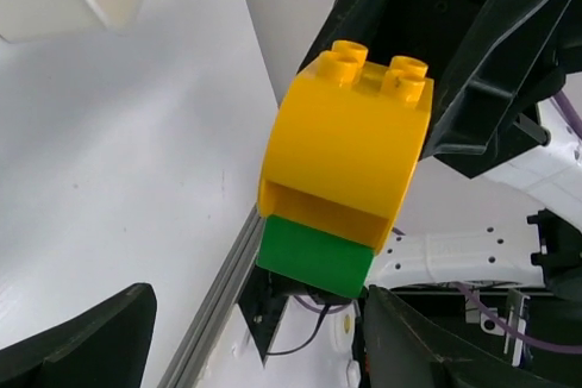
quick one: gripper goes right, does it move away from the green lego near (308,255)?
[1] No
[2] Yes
1
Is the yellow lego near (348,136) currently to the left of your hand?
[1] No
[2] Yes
1
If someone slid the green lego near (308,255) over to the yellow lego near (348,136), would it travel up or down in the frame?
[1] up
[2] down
1
